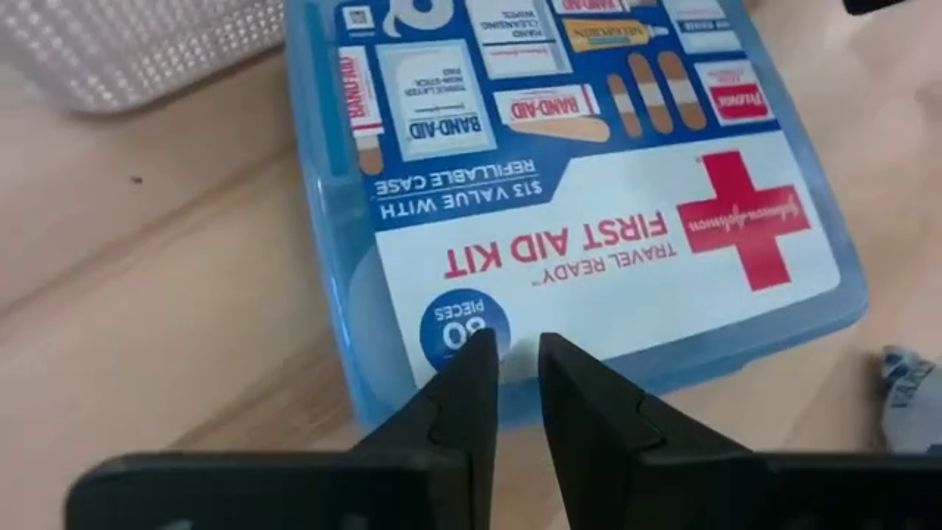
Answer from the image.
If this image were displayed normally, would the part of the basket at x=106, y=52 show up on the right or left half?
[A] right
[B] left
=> B
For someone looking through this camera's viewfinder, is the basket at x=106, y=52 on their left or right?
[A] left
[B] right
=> A
